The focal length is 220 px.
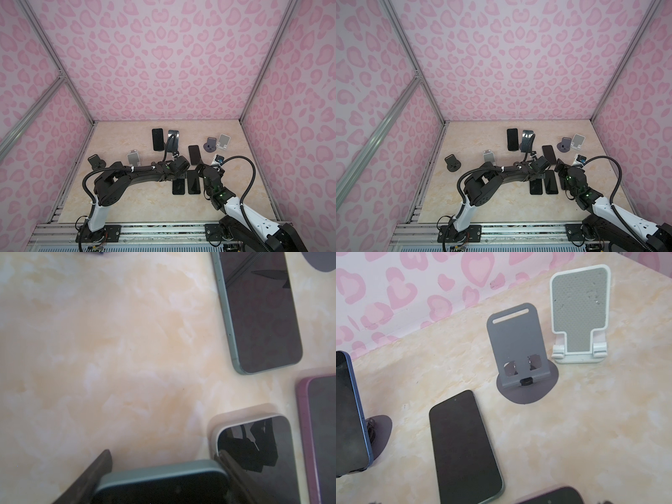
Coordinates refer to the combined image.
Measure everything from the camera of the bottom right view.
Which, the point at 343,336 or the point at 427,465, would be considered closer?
the point at 427,465

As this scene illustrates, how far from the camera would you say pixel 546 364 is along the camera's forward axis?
0.261m

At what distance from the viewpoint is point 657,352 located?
28.9cm

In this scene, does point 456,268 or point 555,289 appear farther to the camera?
point 456,268

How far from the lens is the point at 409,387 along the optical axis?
0.374 meters

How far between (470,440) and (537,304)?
0.915 feet

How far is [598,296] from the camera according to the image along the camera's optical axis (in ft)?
0.891

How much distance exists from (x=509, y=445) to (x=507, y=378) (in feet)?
0.241

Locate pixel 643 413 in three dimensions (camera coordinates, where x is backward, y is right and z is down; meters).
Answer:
(-0.243, 0.145, 0.035)

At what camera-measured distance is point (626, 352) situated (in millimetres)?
302

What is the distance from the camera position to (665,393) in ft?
0.826

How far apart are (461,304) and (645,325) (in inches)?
14.68

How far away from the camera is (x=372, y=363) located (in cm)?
46.1

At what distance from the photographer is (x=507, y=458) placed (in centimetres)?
24.7

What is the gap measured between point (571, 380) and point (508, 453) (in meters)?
0.121

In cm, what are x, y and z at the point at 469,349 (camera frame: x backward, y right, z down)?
(-39.7, -6.4, -4.6)

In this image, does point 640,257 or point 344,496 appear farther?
point 640,257
